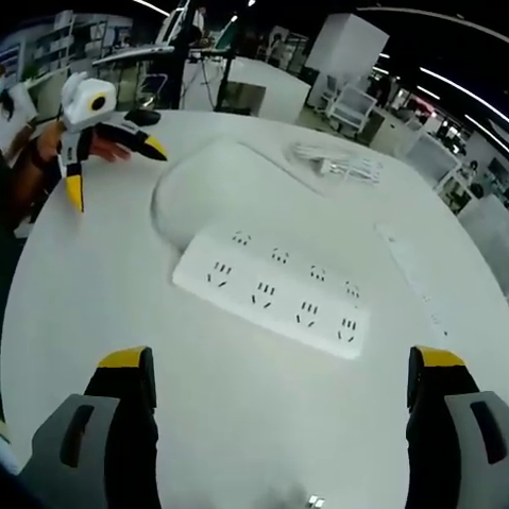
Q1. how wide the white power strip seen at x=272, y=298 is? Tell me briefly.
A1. 7.2 cm, roughly.

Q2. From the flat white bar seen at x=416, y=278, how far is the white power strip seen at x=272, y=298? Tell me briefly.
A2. ~28.4 cm

